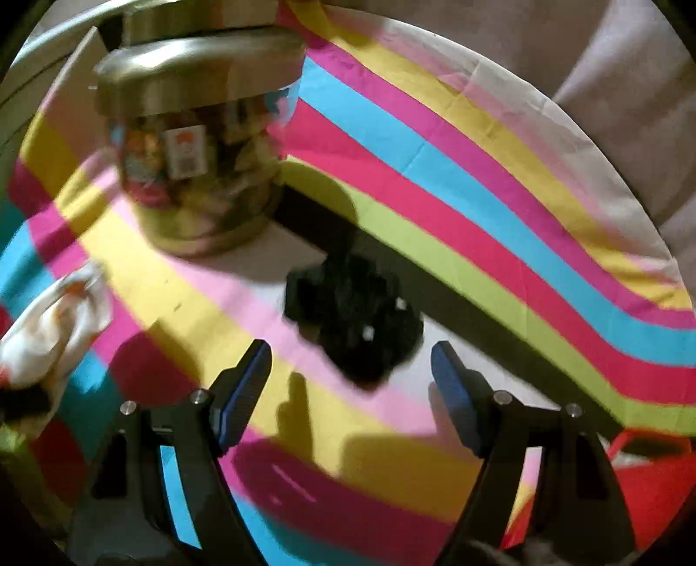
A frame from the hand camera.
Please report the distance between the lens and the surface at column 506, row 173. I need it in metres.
From the lens, the surface at column 506, row 173 is about 0.294 m away.

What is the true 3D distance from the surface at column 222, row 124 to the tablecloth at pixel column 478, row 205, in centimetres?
The distance separating the surface at column 222, row 124 and the tablecloth at pixel column 478, row 205 is roughly 28.9 cm.

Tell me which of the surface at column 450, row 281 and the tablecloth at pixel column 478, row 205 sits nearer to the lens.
Weighing the surface at column 450, row 281 against the tablecloth at pixel column 478, row 205 for camera distance, the nearer is the surface at column 450, row 281.

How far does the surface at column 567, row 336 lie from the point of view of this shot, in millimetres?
The estimated depth of the surface at column 567, row 336 from the camera is 236 mm.

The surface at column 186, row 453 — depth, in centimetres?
The distance between the lens and the surface at column 186, row 453 is 4.9 cm.

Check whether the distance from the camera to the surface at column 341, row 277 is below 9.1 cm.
No

